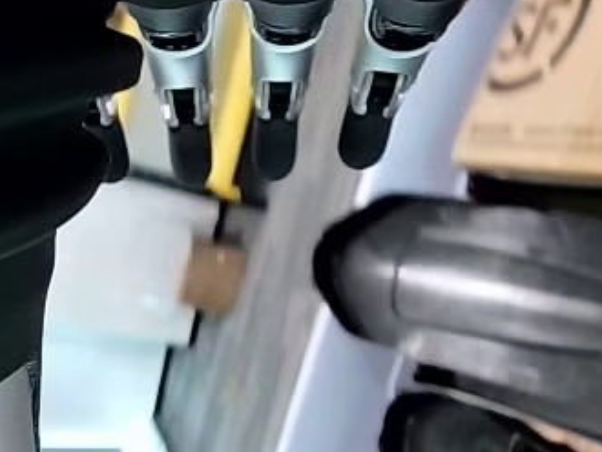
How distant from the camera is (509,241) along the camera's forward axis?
396 millimetres

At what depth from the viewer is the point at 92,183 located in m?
0.077

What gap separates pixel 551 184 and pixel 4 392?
39.4 cm

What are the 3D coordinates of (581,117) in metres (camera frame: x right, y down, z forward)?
(0.175, -0.067, 0.390)

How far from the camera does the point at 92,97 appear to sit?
0.072m

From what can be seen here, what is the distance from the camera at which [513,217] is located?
398 mm

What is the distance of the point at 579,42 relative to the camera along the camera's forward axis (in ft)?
1.328

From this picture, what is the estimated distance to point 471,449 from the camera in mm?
430

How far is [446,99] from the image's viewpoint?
48.9 cm

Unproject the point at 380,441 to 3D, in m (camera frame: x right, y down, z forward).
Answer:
(0.073, 0.199, 0.520)

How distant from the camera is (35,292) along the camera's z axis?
0.267 ft

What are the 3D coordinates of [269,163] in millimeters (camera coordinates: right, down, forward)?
(-12, -24, 222)

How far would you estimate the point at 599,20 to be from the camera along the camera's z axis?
396 millimetres
